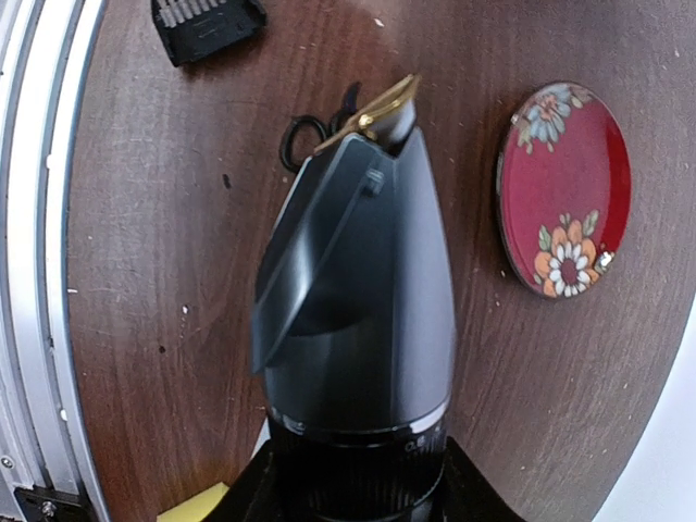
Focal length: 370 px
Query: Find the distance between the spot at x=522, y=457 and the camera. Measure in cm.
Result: Roughly 30.7 cm from the viewpoint.
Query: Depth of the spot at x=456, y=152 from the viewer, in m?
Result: It's roughly 0.213 m from the lens.
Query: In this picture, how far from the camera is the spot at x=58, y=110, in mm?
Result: Depth: 140 mm.
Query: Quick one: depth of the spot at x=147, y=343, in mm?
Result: The spot at x=147, y=343 sits about 182 mm away.
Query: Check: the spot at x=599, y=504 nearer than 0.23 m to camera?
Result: Nope.
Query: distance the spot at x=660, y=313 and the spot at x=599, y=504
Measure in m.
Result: About 0.373 m.
